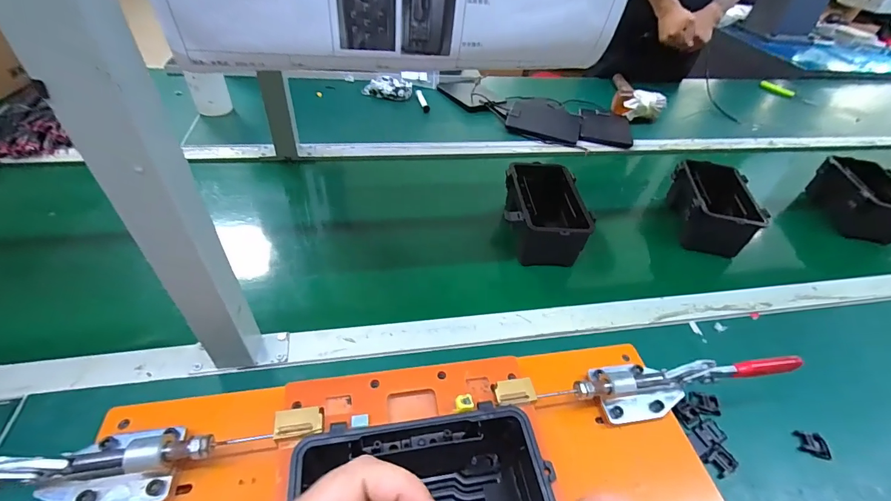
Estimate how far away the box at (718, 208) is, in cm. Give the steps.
Edges: (670, 209), (765, 209)
True size ≈ 16.4 cm
Size in pixels = 765 − 670 = 95 px
Focal length ≈ 390 px
Distance = focal length × true size ÷ size in pixels = 390 × 16.4 ÷ 95 = 67.3 cm
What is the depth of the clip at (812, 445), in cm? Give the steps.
Edges: (791, 433), (832, 459)
True size ≈ 5.2 cm
Size in pixels = √((832 − 791)² + (459 − 433)²) = 49 px
Distance = focal length × true size ÷ size in pixels = 390 × 5.2 ÷ 49 = 41.4 cm
